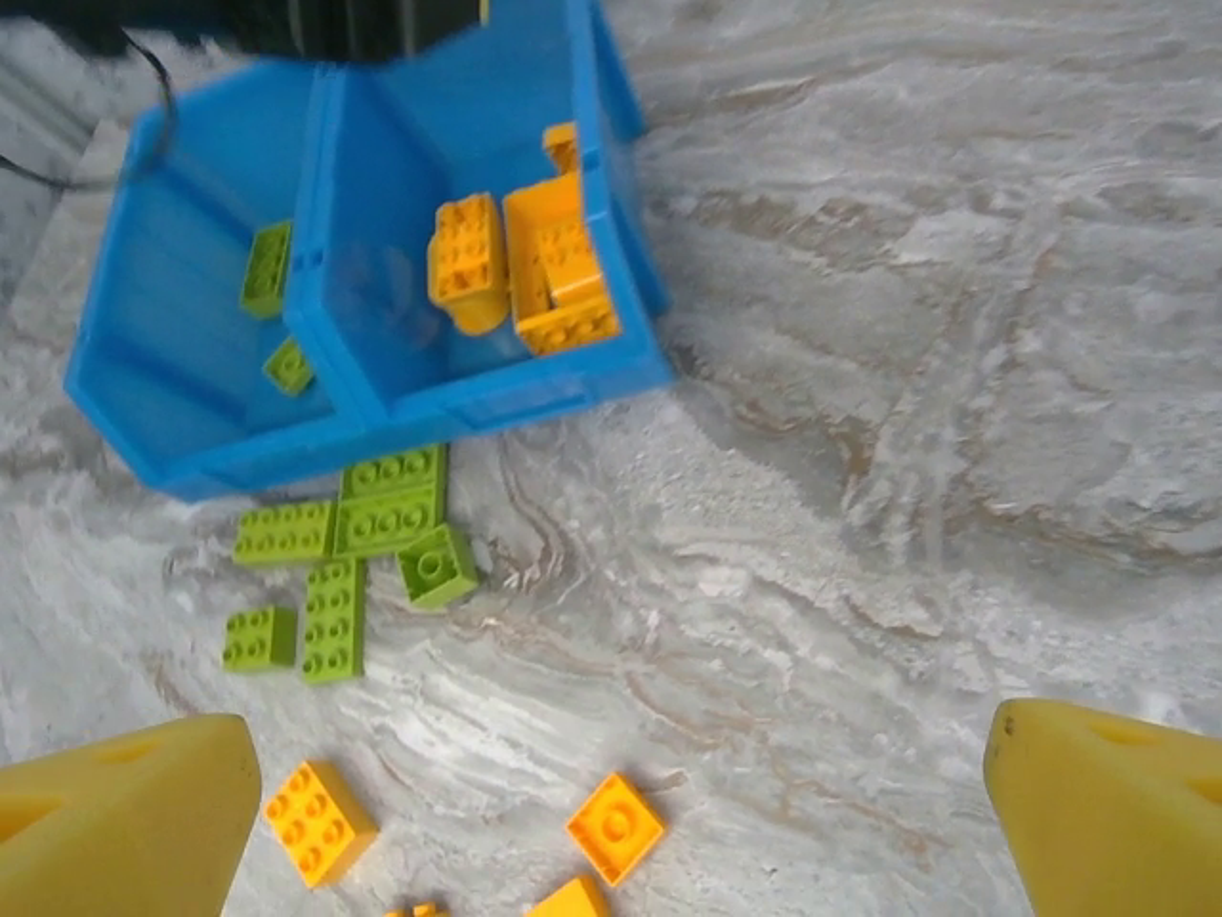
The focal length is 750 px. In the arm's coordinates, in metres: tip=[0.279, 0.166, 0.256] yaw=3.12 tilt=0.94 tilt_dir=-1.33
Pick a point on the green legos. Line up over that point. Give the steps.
Green legos: pixel (354, 545)
Going straight down, the gripper lands at: (828, 789)
Gap right in the image ≈ -0.237 m
Gap up in the image ≈ 0.132 m
Image right, in the arm's axes = (cos(yaw), sin(yaw)) = (cos(3.12), sin(3.12)) = (-1.000, 0.022)
Image up, in the arm's axes = (-sin(yaw), cos(yaw)) = (-0.022, -1.000)
Move = gap right × image right + gap up × image up = -0.237 × (-1.000, 0.022) + 0.132 × (-0.022, -1.000) = (0.234, -0.137) m
New position = tip + move = (0.279, 0.166) + (0.234, -0.137) = (0.513, 0.029) m
Distance to move = √(0.234² + (-0.137)²) = 0.271 m
Lined up before the move (within 0.02 m)? 0.271 ≥ 0.02, so no
